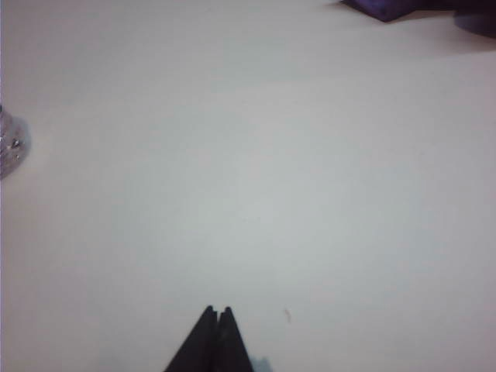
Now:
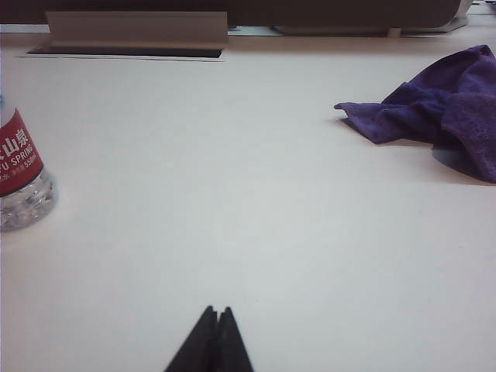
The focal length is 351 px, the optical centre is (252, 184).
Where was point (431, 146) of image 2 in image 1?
[452, 13]
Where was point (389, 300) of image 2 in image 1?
[411, 198]
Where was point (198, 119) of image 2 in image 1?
[173, 31]
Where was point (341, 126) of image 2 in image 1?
[341, 8]
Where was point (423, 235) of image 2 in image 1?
[449, 119]
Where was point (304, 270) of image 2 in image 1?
[309, 179]
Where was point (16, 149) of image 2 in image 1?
out of view
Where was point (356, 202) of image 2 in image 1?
[366, 94]
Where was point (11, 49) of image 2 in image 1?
out of view
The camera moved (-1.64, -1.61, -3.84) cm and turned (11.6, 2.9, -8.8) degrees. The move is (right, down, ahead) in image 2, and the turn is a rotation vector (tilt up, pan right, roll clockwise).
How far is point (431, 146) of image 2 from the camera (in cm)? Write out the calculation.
Same point in image 1: (452, 13)
Lens distortion: small
Corrected for the turn = (452, 13) rotated by (-11.6, -2.9, 8.8) degrees = (434, 125)
Shift in y = 125 - 146 = -21 px
Pixels from centre = 125 - 184 = -59 px
Depth = (focal length · move down - pixels from centre · move ahead) / shift = (351 · (-1.61) - (-59) · (-3.84)) / (-21) = (-565.11 - 226.56) / (-21) = -791.67 / (-21) = 37.7 cm
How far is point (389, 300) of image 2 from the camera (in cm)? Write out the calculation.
Same point in image 1: (411, 198)
Lens distortion: small
Corrected for the turn = (411, 198) rotated by (-11.6, -2.9, 8.8) degrees = (386, 293)
Shift in y = 293 - 300 = -7 px, too small to triangulate
Depth ≈ 23.2 cm
